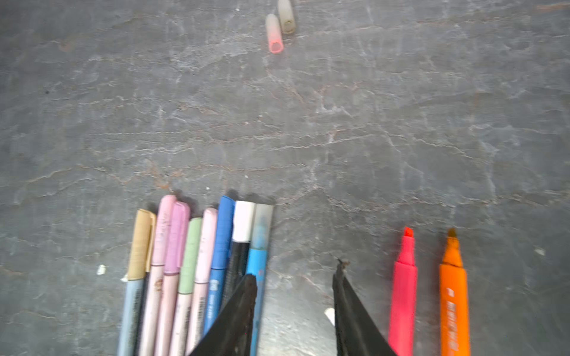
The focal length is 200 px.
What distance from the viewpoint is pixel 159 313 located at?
0.169m

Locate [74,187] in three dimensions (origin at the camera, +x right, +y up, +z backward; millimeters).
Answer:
(-235, -15, -220)

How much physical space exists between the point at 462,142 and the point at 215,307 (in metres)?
0.247

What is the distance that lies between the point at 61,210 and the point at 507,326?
41.2 centimetres

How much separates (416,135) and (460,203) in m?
0.063

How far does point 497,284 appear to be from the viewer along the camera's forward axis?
0.490ft

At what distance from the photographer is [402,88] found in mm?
195

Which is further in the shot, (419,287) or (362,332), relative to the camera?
(419,287)

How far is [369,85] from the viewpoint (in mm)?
201

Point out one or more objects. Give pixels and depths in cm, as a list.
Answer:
- red-pink marker (404,292): 14.6 cm
- pens (201,263): 17.0 cm
- orange marker (453,295): 14.0 cm

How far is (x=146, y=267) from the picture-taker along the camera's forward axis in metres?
0.184

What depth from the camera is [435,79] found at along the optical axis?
193mm

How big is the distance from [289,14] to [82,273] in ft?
1.066

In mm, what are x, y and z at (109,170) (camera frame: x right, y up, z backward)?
(-197, 2, -219)

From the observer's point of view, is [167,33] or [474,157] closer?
[474,157]

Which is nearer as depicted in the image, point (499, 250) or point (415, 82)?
point (499, 250)

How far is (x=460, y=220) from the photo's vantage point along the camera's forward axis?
0.532 feet

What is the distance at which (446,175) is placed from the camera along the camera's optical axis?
0.563 feet
